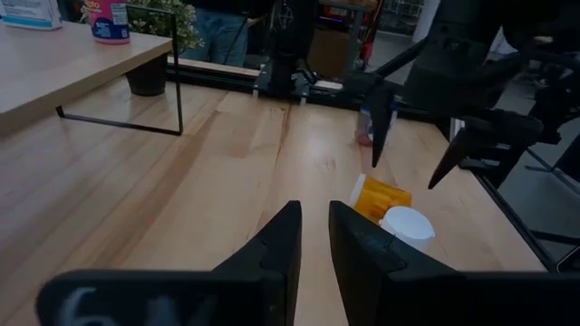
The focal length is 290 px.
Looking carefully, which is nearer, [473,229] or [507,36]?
[507,36]

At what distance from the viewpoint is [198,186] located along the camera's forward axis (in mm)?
377

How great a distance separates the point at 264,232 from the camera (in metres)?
0.078

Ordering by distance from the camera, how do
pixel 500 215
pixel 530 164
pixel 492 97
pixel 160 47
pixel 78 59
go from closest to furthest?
pixel 492 97, pixel 78 59, pixel 160 47, pixel 500 215, pixel 530 164

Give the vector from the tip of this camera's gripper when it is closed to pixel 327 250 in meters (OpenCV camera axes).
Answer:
(0.029, 0.073, 0.211)

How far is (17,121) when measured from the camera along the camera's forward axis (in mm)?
189

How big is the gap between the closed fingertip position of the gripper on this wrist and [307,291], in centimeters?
19.3

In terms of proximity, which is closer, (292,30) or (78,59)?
(78,59)

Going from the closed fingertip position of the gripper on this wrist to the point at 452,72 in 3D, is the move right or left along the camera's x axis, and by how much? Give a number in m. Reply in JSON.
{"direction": "right", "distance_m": 0.117}

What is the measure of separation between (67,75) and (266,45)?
1.428 ft

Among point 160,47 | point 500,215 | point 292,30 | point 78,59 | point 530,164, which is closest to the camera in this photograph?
point 78,59

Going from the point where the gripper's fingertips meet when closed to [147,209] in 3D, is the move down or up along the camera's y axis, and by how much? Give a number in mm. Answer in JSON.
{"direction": "down", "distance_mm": 30}

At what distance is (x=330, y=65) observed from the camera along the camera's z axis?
2.431 meters

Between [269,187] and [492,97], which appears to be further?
[269,187]

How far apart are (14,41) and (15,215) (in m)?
0.176

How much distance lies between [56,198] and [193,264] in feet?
0.595

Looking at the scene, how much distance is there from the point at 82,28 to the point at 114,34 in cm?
8.2

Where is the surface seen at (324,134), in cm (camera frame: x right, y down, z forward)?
(6.2, -6.0, 55.1)

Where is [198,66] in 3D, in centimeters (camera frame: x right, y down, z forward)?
(-23.7, -25.4, 74.5)

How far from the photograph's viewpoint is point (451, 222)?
38.9 centimetres

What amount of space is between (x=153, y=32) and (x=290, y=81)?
0.929 ft

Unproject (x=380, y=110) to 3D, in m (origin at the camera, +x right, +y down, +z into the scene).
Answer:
(0.093, -0.060, 0.310)

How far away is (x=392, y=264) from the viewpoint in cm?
6.2

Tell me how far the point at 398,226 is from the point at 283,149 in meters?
0.271

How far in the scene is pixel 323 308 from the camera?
26.4 cm

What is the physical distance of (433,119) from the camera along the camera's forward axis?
66.6cm

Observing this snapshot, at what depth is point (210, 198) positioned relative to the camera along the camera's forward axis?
14.19 inches
